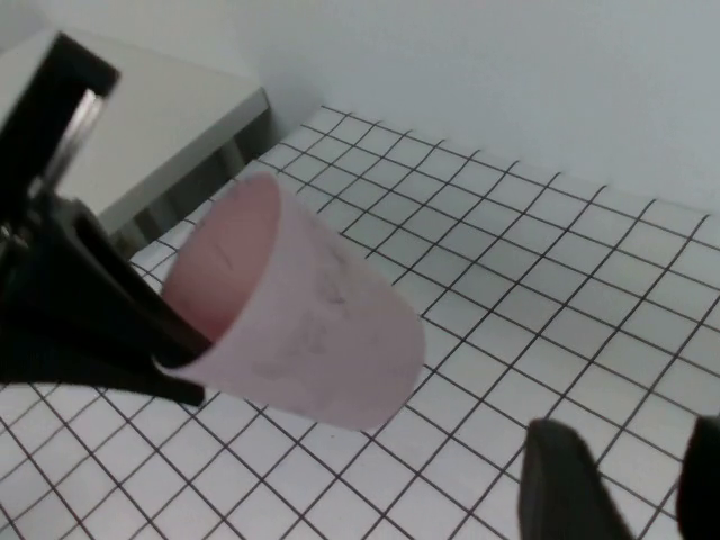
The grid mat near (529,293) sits 588 mm from the camera.
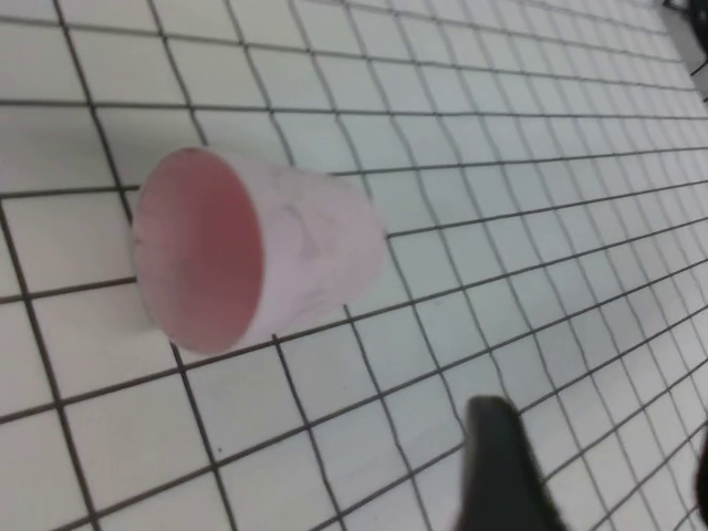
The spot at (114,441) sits 278 mm from the camera.
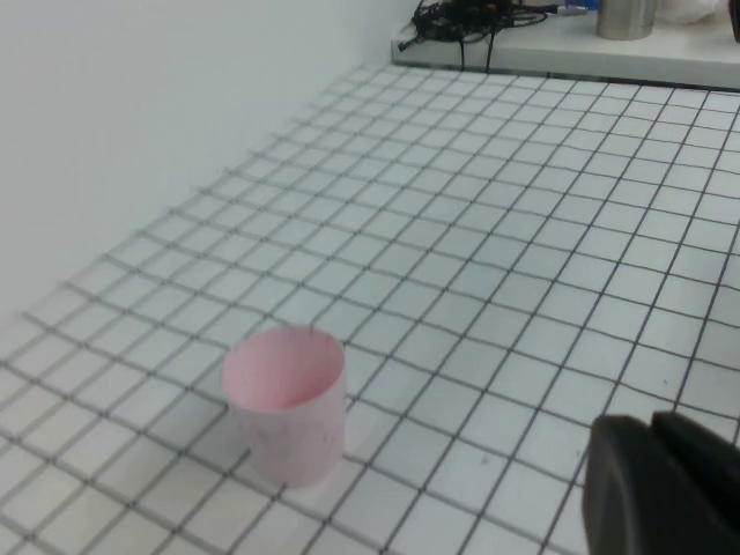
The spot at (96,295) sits 661 mm from the camera.
